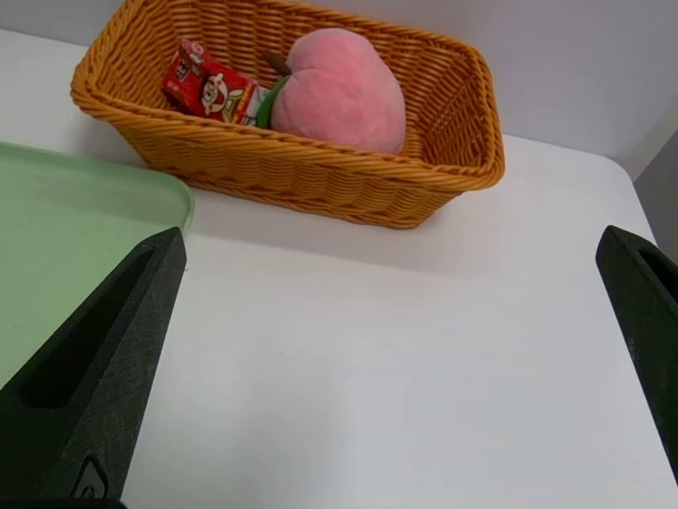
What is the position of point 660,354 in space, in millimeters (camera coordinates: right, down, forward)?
(55, 17, 90)

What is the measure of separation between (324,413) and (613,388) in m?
0.207

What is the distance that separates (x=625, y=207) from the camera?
20.15 inches

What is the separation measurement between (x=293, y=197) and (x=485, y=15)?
9.38 inches

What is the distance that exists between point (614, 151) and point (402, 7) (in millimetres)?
272

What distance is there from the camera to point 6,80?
464 mm

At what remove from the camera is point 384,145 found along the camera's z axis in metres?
0.411

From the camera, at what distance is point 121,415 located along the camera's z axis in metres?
0.083

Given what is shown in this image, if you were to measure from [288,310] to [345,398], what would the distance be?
2.83 inches

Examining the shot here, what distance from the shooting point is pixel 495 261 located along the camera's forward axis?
1.415 ft

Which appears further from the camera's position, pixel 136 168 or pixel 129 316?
pixel 136 168

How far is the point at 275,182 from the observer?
1.297 ft

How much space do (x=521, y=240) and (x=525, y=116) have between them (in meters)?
0.156

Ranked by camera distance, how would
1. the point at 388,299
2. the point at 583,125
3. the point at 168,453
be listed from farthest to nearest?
the point at 583,125
the point at 388,299
the point at 168,453

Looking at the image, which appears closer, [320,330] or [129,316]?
[129,316]

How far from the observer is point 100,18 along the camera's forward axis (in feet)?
1.618

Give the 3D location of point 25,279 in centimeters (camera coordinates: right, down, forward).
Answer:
(-19.9, 1.6, 34.1)

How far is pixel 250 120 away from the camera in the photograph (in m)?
0.418

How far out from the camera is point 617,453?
339 mm

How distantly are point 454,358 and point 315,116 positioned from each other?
0.638 ft

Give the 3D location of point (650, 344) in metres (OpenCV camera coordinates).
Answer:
(0.055, 0.016, 0.094)

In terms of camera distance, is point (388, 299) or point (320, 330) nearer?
point (320, 330)

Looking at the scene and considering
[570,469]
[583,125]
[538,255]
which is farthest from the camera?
[583,125]
